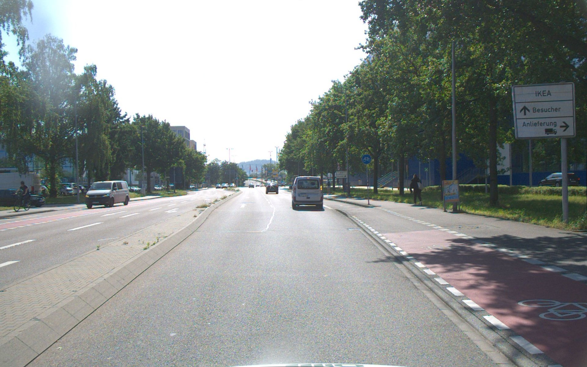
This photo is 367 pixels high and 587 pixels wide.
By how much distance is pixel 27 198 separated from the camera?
32911 mm

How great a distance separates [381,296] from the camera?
21.8ft

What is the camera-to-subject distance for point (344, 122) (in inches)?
1962

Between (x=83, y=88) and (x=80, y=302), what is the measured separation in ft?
159

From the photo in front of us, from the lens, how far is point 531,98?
1322cm

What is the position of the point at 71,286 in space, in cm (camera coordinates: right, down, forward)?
(-294, 130, 640)

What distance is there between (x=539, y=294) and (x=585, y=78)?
1276cm

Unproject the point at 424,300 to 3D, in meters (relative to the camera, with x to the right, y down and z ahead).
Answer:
(1.65, 1.49, 6.46)

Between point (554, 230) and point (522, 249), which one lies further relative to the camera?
point (554, 230)

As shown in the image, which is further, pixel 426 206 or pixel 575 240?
pixel 426 206

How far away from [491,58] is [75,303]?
40.9 feet

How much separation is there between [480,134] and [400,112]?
9820mm

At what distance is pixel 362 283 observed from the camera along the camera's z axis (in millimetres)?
7399

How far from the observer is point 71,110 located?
47168 mm

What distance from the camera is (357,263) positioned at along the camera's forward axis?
9269 millimetres

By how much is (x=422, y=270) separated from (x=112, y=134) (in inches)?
2108

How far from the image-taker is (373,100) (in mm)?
42098

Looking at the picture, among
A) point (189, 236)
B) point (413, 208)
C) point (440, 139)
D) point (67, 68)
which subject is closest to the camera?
point (189, 236)

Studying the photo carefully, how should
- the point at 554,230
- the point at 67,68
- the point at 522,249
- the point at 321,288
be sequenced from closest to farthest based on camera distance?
the point at 321,288 → the point at 522,249 → the point at 554,230 → the point at 67,68

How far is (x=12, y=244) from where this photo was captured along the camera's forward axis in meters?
13.6

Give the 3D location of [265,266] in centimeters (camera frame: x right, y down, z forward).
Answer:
(-58, 147, 888)

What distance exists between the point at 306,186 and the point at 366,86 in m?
22.1

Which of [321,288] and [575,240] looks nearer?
[321,288]
